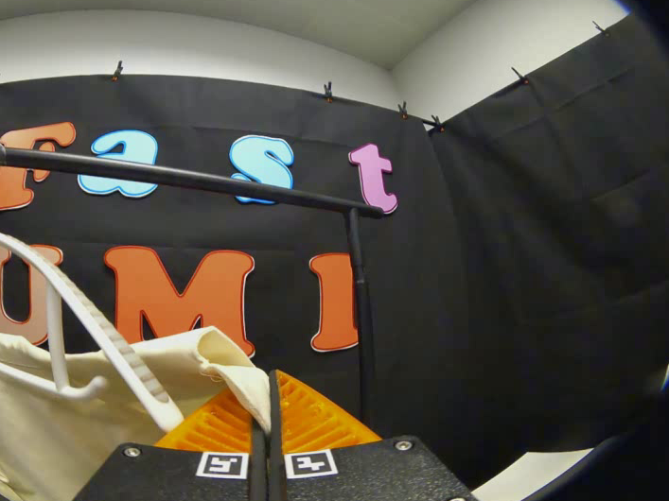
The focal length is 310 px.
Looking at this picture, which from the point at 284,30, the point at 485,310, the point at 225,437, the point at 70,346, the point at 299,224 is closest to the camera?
the point at 225,437

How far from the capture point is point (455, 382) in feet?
3.267

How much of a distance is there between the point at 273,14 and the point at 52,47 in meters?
1.478

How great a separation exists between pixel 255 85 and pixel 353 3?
1.384 metres

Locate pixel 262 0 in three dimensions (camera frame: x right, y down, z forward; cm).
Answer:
(-32.8, -185.7, 132.1)

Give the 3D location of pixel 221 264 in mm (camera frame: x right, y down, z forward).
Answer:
(-277, 42, 720)

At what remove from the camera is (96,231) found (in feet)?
1.923

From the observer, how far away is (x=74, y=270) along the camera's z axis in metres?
0.542

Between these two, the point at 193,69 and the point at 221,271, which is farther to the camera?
the point at 193,69

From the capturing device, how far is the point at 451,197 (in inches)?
47.25

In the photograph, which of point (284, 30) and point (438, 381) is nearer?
point (438, 381)

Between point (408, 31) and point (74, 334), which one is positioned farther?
point (408, 31)

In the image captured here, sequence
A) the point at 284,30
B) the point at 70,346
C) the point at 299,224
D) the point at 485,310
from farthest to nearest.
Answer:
the point at 284,30 > the point at 485,310 > the point at 299,224 > the point at 70,346

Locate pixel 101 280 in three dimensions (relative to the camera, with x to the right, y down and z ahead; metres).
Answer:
(-0.547, 0.096, 0.573)

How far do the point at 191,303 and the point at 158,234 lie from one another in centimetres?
21.5

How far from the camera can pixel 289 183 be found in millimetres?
845

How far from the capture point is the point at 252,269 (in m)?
0.752

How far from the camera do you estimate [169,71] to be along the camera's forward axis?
1150 millimetres

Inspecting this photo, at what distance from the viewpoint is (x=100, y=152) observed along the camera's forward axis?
2.028ft

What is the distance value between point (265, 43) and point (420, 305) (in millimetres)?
1898

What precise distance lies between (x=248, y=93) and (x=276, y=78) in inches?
29.97

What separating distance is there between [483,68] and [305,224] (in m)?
1.636

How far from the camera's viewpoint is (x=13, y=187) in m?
0.460
